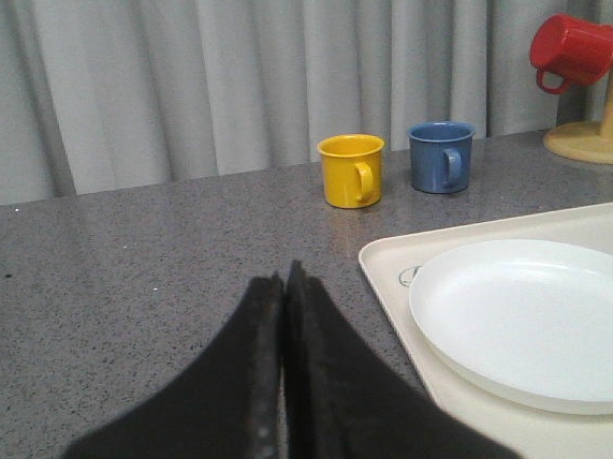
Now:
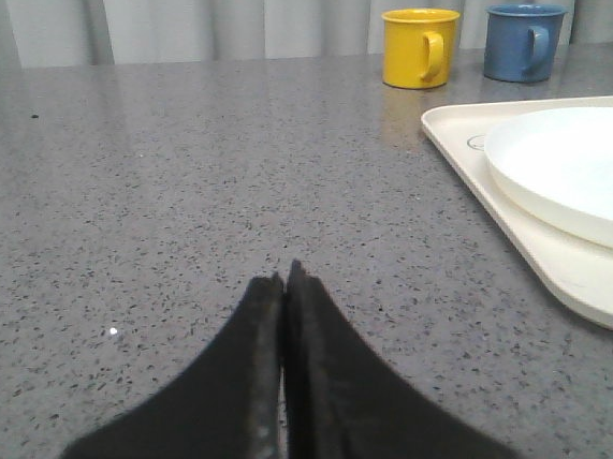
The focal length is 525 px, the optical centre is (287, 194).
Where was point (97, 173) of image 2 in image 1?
[74, 348]
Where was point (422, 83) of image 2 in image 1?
[359, 203]
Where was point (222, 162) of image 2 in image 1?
[188, 322]
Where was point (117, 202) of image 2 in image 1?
[97, 384]
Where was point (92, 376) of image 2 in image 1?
out of view
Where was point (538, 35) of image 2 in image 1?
[451, 158]
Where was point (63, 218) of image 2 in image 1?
[50, 410]
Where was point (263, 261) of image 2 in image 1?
hidden
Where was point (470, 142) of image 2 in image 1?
[401, 277]
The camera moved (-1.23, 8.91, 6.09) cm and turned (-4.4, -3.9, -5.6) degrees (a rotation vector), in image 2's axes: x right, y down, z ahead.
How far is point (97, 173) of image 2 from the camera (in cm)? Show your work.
Match in image 1: (74, 348)
Lens distortion: small
Without the rotation = (74, 348) rotated by (4.4, 3.9, 5.6) degrees = (106, 283)
Shift in y = 283 − 173 = 110 px
Pixels from centre = 283 − 194 = 89 px
Depth = (focal length × move down − pixels from centre × move ahead) / shift = (525 × 8.91 − 89 × 6.09) / 110 = (4677.75 − 542.01) / 110 = 4135.74 / 110 = 37.6 cm
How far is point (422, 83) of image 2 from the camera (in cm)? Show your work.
Match in image 1: (359, 203)
Lens distortion: small
Without the rotation = (359, 203) rotated by (4.4, 3.9, 5.6) degrees = (397, 171)
Shift in y = 171 − 83 = 88 px
Pixels from centre = 171 − 194 = -23 px
Depth = (focal length × move down − pixels from centre × move ahead) / shift = (525 × 8.91 − (-23) × 6.09) / 88 = (4677.75 − (-140.07)) / 88 = 4817.82 / 88 = 54.7 cm
